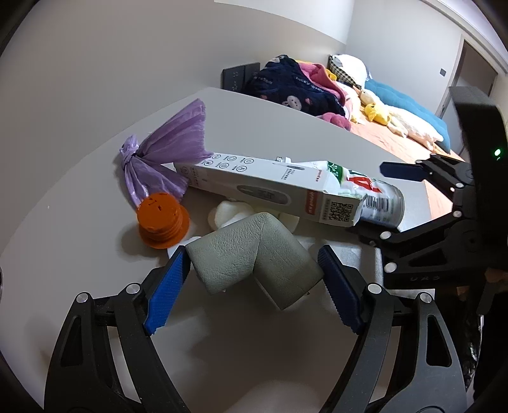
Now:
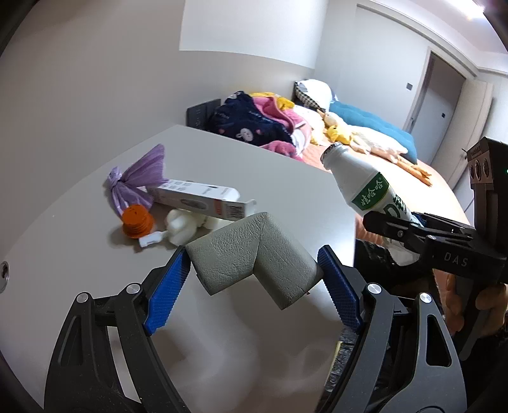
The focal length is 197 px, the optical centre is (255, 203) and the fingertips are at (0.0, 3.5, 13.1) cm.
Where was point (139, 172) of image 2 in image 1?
[165, 141]
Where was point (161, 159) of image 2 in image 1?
[200, 120]
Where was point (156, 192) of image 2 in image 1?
[192, 172]
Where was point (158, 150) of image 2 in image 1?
[196, 109]
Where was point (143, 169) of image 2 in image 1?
[171, 137]
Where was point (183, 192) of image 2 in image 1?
[241, 174]
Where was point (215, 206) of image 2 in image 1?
[302, 198]
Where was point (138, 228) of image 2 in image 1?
[166, 233]
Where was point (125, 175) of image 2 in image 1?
[144, 146]
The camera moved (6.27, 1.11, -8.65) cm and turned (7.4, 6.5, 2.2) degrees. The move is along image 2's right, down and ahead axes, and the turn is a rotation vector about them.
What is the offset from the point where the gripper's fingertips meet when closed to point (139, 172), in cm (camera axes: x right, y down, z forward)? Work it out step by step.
Match in image 1: (165, 141)
Lens distortion: too large to triangulate
Estimated depth ~ 25.0 cm
Right of the camera ~ -17.0 cm
Down from the camera ~ -4.5 cm
Offset = (right, down, depth) - fingertips = (-17.0, -4.5, 25.0) - (0.0, 3.5, 13.1) = (-17.0, -8.0, 11.9) cm
Would closing now pinch that exact spot? no
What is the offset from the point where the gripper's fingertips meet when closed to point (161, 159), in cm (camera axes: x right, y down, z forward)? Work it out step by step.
Match in image 1: (200, 120)
Lens distortion: too large to triangulate
Estimated depth ~ 25.1 cm
Right of the camera ~ -13.3 cm
Down from the camera ~ -6.2 cm
Offset = (right, down, depth) - fingertips = (-13.3, -6.2, 25.1) - (0.0, 3.5, 13.1) = (-13.3, -9.7, 12.0) cm
Would closing now pinch that exact spot? no
